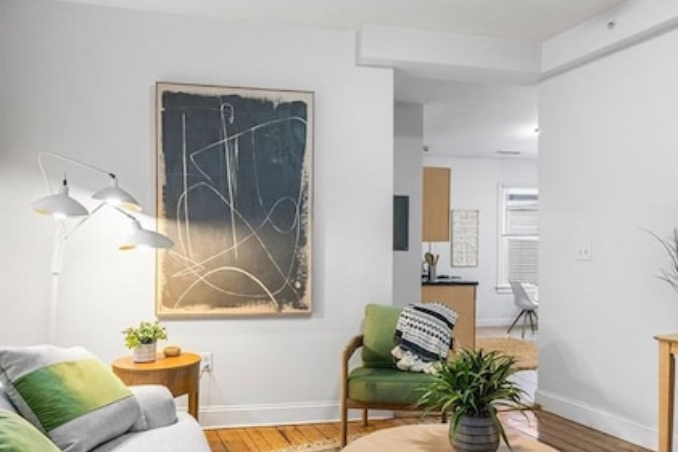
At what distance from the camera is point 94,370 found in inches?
87.1

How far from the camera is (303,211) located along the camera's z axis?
390 centimetres

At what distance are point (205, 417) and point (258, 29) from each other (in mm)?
2471

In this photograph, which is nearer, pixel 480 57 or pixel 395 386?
pixel 395 386

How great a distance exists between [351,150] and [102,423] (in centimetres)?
246

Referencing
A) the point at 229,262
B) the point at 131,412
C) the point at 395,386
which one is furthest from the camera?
the point at 229,262

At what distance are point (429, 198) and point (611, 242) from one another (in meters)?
3.03

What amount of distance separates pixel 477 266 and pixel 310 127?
228 inches

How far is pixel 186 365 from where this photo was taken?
3087 mm

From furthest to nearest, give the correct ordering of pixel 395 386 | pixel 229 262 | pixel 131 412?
1. pixel 229 262
2. pixel 395 386
3. pixel 131 412

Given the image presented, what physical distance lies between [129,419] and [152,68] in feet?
7.60

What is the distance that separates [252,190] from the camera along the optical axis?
151 inches

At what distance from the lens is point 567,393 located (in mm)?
3943

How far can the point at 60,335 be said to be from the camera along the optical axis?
3626 millimetres

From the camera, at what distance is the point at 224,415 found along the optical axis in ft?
12.4

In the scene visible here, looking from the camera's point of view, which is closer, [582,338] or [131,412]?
[131,412]

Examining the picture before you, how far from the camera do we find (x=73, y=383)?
2.06 m

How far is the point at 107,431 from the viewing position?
2.11 metres

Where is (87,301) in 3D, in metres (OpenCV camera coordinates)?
(-1.48, 0.45, 3.67)

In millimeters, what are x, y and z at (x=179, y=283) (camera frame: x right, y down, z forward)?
(-965, 358, 3735)

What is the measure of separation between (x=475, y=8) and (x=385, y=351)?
212 centimetres

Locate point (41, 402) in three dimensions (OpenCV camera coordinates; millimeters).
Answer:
(-942, 565, 1953)

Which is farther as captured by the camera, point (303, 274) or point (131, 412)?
point (303, 274)
